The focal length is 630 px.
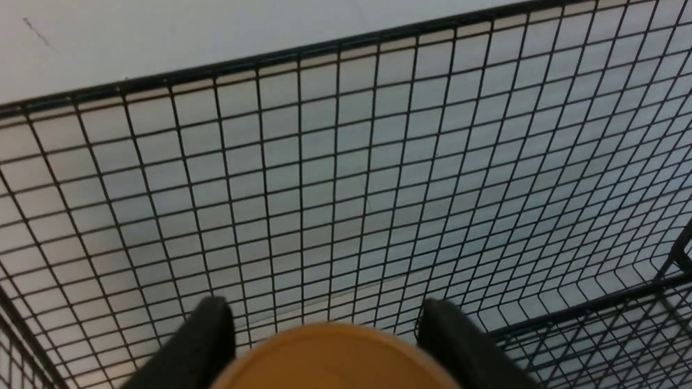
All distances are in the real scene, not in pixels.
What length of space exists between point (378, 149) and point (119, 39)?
0.140 meters

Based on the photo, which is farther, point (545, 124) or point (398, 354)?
point (545, 124)

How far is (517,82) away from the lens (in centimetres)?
31.9

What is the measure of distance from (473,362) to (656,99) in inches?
12.70

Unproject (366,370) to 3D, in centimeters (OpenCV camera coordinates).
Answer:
(0.2, 2.1, 7.5)

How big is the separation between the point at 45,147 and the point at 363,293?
22.7 cm

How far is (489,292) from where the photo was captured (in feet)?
1.396

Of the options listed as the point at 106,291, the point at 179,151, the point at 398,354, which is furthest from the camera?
the point at 106,291

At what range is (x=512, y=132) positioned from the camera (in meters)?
0.344

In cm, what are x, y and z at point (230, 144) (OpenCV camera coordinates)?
(-5.1, -2.3, 27.9)

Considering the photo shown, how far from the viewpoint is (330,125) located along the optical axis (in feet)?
0.958

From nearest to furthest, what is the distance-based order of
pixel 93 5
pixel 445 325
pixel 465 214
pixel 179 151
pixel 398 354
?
pixel 398 354, pixel 445 325, pixel 93 5, pixel 179 151, pixel 465 214

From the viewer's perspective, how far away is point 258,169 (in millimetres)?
282

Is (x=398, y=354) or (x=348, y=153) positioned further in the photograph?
(x=348, y=153)

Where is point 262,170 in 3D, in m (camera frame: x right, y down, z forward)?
(-0.037, -0.011, 0.282)

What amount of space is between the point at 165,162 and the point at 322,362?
206mm

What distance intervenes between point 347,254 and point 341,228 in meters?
0.027

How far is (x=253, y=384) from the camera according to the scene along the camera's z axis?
0.074 meters

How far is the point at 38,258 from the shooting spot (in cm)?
28.9

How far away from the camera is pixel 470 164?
1.156 ft

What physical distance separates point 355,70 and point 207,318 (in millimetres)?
190

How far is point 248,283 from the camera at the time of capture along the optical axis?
355 millimetres
